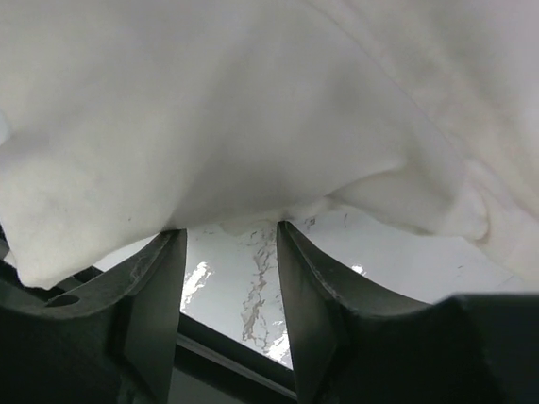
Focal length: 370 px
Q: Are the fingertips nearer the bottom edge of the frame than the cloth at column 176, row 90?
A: Yes.
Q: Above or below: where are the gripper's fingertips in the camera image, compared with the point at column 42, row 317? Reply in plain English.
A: The gripper's fingertips appear above the point at column 42, row 317 in the camera image.
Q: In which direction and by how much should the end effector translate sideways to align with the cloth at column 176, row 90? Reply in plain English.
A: 18 mm left to line up with the cloth.
